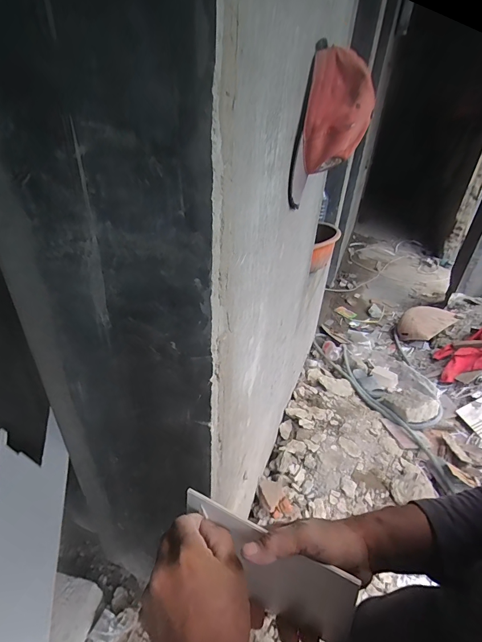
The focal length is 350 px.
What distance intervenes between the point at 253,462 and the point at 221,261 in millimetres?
926

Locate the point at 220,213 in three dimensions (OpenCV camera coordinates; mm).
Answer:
(-24, -126, 406)

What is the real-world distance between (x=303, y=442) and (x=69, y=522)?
1005 mm

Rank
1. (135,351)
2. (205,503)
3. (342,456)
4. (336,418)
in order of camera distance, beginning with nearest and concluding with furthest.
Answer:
(205,503) < (135,351) < (342,456) < (336,418)

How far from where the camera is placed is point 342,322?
2.754 metres

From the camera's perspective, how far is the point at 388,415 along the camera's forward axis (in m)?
1.807

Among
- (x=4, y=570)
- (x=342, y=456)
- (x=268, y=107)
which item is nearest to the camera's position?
(x=268, y=107)

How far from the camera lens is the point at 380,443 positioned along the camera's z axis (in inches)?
64.02

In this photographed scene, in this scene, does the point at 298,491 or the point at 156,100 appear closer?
the point at 156,100

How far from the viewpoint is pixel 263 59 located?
41.5 cm

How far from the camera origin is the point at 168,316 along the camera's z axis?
0.488 meters

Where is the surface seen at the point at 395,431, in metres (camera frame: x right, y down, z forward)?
(0.757, 0.542, 1.706)

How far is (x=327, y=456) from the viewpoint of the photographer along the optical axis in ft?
4.954

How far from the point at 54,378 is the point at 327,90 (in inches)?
29.23

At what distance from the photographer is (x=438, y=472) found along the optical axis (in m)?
1.510

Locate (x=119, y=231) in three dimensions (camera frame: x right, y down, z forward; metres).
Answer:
(-0.154, -0.114, 0.443)

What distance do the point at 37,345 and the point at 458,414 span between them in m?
1.868

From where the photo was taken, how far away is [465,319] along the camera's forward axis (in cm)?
221.9

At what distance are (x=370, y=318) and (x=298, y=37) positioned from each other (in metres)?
2.524

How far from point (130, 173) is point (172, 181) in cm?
5.3

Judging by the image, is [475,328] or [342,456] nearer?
[342,456]

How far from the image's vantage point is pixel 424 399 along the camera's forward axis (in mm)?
1788

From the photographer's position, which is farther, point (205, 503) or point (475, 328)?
point (475, 328)
